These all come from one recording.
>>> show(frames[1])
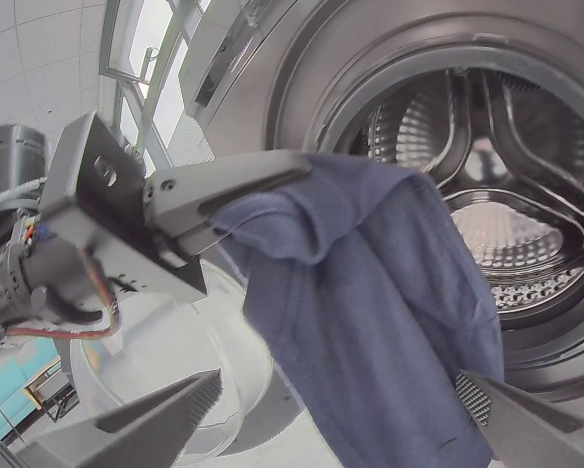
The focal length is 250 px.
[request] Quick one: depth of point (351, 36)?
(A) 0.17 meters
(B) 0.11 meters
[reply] A
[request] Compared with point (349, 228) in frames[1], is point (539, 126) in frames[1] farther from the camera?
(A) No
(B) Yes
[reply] B
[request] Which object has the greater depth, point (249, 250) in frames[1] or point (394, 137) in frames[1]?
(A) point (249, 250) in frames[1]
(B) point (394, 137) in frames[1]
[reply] B
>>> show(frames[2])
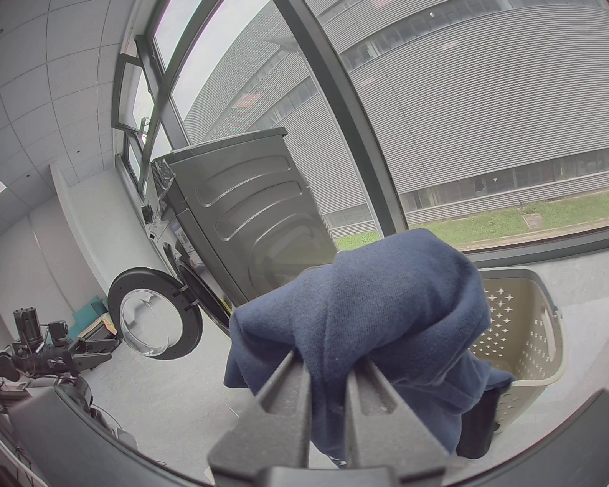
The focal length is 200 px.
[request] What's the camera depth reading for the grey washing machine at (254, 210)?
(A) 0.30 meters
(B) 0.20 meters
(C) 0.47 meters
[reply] C
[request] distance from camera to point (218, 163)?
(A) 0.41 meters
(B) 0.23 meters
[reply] A
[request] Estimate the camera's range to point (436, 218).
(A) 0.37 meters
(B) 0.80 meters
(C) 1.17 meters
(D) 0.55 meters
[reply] B
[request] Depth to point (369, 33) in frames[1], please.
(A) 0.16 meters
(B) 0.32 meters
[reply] A
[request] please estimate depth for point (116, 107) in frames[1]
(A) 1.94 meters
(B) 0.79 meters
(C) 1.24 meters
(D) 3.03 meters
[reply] D
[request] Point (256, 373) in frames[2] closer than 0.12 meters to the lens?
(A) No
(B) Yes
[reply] B
